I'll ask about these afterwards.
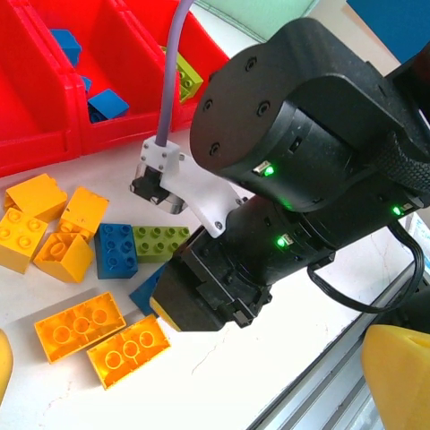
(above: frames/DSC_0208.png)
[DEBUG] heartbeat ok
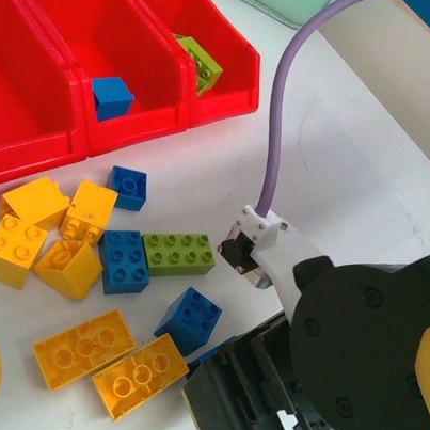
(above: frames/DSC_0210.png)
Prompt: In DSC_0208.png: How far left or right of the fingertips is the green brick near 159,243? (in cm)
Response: left 2.2 centimetres

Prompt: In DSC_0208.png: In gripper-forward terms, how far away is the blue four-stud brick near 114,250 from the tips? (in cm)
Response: around 20.0 centimetres

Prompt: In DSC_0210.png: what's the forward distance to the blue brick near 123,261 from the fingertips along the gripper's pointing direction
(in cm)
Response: around 20.5 centimetres

